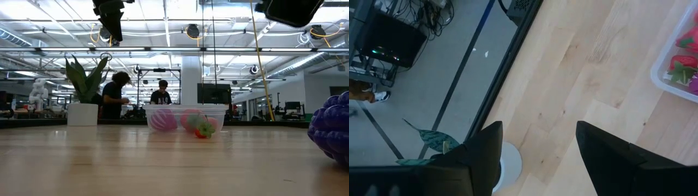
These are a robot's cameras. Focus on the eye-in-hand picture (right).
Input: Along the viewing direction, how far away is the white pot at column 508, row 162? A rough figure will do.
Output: 34 cm
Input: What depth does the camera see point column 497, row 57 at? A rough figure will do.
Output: 154 cm
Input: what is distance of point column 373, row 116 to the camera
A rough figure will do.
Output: 249 cm
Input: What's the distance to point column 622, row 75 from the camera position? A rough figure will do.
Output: 32 cm
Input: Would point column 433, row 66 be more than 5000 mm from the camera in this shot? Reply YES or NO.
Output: NO
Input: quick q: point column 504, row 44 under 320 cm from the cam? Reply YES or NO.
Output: YES
